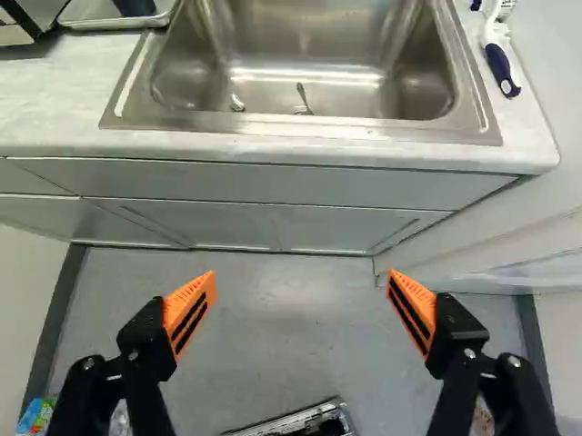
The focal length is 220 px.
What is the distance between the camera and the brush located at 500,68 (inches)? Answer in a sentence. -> The camera is separated from the brush located at 500,68 by 14.1 inches.
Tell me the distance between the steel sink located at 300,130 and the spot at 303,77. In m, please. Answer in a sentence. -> Between the steel sink located at 300,130 and the spot at 303,77, the distance is 0.359 metres.
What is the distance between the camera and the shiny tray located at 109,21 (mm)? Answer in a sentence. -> From the lens, the shiny tray located at 109,21 is about 377 millimetres away.
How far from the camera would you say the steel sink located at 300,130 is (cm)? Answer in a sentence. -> The z-distance from the camera to the steel sink located at 300,130 is 33.6 centimetres.
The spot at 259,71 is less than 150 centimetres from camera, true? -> Yes.
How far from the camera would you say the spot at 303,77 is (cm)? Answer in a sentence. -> The spot at 303,77 has a depth from the camera of 58.6 centimetres.
